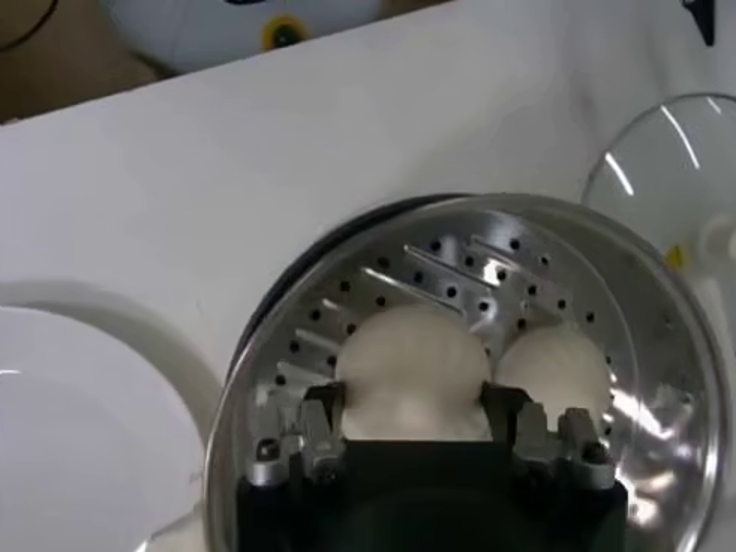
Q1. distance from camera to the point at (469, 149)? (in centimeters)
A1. Around 45.8 centimeters.

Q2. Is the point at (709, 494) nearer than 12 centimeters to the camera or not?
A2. No.

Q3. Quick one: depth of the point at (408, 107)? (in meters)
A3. Around 0.445 meters.

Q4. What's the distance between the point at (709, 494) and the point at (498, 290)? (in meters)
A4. Around 0.177 meters.

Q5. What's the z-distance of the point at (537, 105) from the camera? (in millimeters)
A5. Around 464 millimeters.

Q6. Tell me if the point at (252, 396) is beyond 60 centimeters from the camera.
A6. No.

